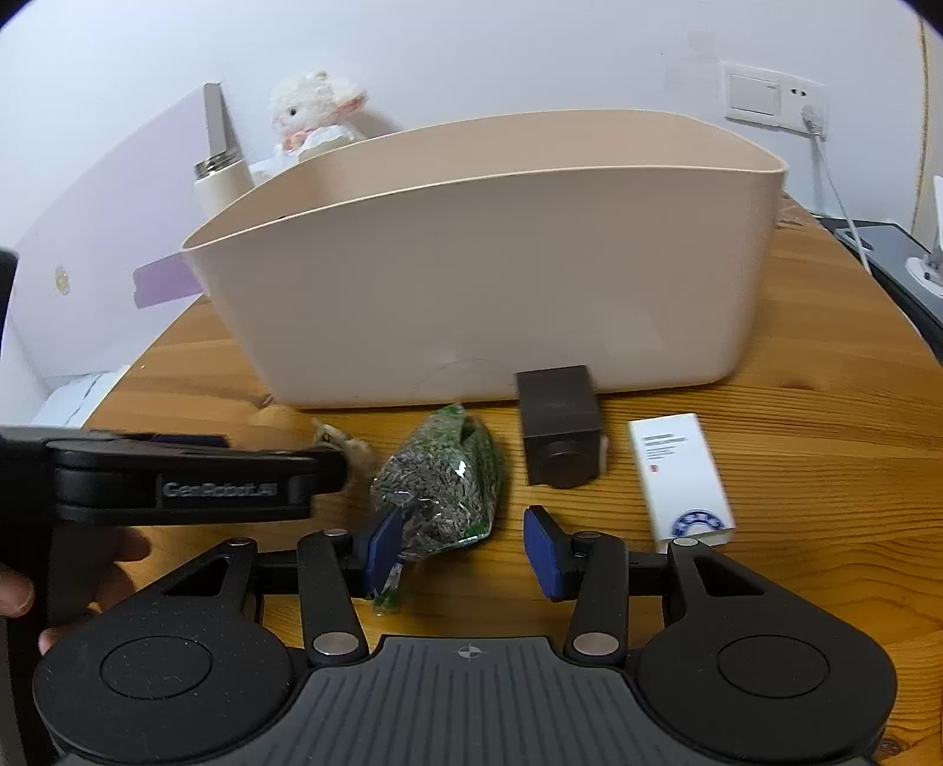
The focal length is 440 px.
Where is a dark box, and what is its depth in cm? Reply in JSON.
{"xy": [561, 423], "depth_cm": 16.6}
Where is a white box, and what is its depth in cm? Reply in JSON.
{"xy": [679, 477], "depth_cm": 15.7}
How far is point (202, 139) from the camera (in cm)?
52.8
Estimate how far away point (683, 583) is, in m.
0.071
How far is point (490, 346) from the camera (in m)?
0.186
